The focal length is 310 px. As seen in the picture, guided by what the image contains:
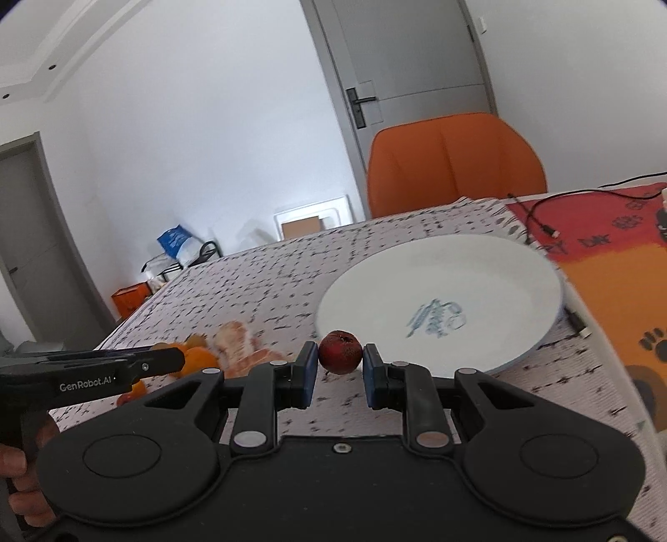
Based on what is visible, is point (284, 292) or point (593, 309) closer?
point (593, 309)

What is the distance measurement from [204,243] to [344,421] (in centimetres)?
195.9

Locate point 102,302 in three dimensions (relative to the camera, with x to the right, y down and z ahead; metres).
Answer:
(-2.160, 0.237, 2.184)

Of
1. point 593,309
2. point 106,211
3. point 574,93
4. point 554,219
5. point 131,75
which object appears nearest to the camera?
point 593,309

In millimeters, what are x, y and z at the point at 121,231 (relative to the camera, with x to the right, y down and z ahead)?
(-1799, -357, 2043)

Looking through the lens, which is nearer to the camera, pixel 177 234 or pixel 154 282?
pixel 177 234

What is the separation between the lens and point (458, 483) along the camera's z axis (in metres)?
0.043

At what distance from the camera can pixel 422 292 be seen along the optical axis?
0.990 ft

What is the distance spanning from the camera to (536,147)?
111.2 cm

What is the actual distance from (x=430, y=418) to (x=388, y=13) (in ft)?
6.109

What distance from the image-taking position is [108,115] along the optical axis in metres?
1.607

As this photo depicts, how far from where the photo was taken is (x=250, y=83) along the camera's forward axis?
149.2cm

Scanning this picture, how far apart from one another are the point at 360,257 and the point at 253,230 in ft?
5.369

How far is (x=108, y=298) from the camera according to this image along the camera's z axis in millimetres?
2244

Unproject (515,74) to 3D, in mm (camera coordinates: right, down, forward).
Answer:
(777, -910, 1025)

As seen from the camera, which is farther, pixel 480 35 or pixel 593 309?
pixel 480 35

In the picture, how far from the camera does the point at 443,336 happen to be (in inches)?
9.47

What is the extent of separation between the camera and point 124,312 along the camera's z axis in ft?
7.267

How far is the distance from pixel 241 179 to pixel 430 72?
1272 mm

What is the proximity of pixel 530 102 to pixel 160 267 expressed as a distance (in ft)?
7.829

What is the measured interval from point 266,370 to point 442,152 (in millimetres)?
799

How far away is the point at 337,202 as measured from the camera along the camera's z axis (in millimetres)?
1759

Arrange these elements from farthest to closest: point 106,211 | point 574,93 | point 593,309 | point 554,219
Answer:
point 106,211 → point 574,93 → point 554,219 → point 593,309
